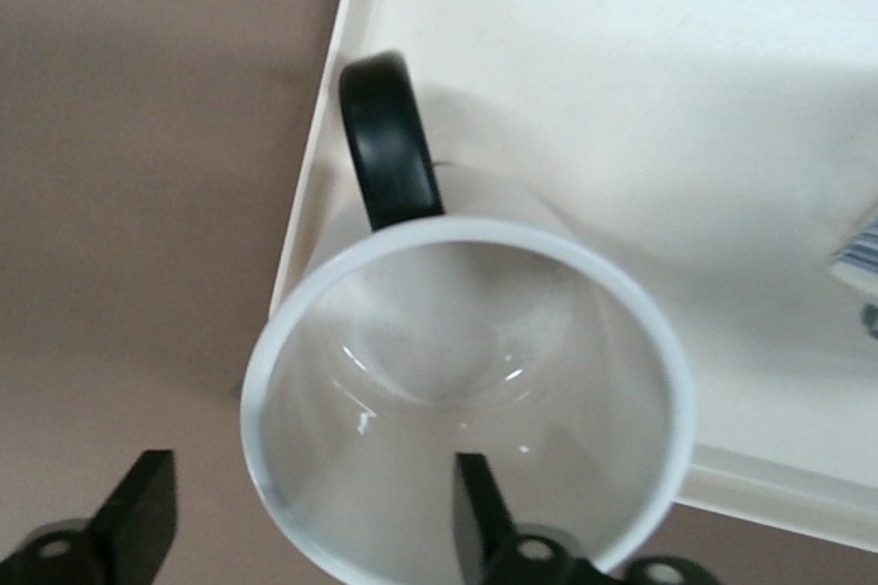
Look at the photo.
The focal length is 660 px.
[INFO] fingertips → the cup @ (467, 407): 3.1in
